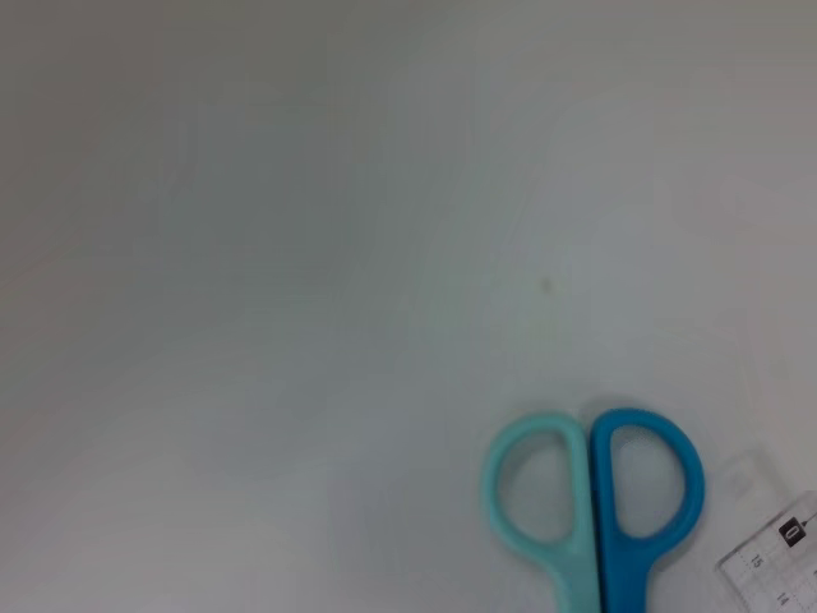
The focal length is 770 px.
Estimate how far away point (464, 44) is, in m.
0.213
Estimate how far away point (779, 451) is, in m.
0.193
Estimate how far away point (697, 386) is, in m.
0.196
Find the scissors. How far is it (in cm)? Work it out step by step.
Pixel: (610, 584)
Edge pixels: (488, 510), (700, 510)
Span in the image = 700 − 488 = 212 px
Physical span ≈ 5.0 cm
Distance from the camera = focal length × physical span / span in the image = 770 × 5.0 / 212 = 18.2 cm
